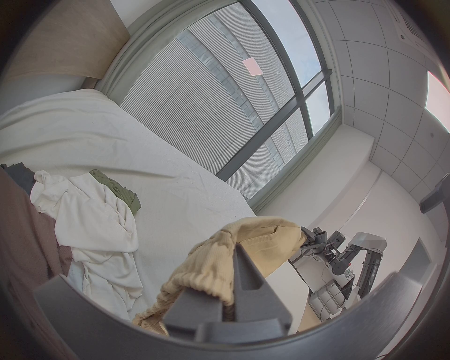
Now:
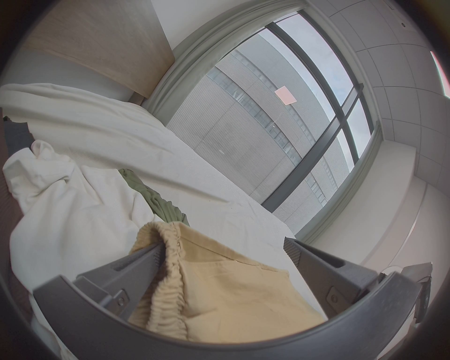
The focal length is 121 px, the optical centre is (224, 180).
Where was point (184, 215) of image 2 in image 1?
[135, 194]
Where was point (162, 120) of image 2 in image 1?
[116, 100]
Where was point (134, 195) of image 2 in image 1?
[103, 188]
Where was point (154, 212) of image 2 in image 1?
[116, 196]
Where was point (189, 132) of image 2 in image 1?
[143, 108]
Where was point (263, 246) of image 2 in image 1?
[202, 210]
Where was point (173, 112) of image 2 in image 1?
[127, 91]
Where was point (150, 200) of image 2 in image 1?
[113, 188]
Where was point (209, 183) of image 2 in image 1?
[159, 163]
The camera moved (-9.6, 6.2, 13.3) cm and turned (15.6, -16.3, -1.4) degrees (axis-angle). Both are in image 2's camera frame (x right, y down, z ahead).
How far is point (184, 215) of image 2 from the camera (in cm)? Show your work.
In image 1: (135, 194)
Lens distortion: too large to triangulate
Depth ≈ 20.7 cm
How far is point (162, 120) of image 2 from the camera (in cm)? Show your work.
In image 1: (116, 100)
Lens distortion: too large to triangulate
Depth ≈ 83.6 cm
